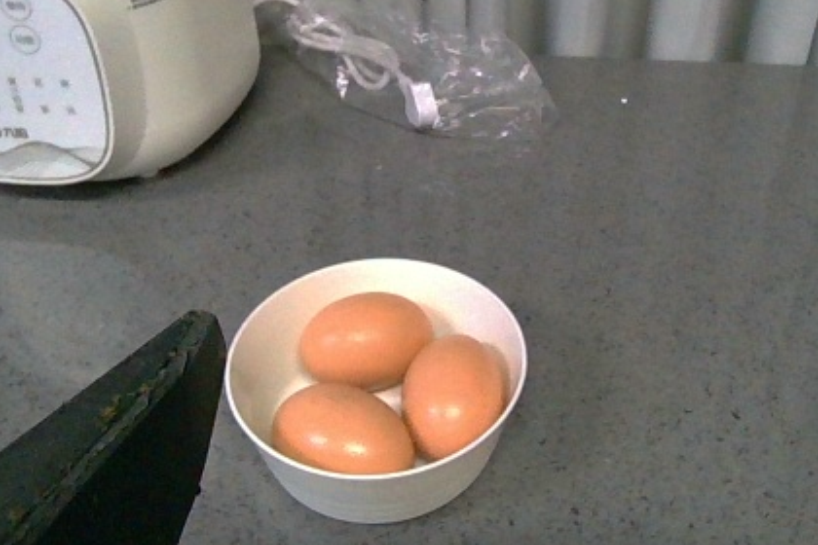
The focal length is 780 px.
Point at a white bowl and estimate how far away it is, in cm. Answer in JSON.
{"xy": [261, 363], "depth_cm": 32.7}
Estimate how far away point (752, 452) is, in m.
0.328
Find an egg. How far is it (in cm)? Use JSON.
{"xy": [367, 337], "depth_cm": 33.0}
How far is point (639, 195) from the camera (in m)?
0.505
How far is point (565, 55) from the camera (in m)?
0.716
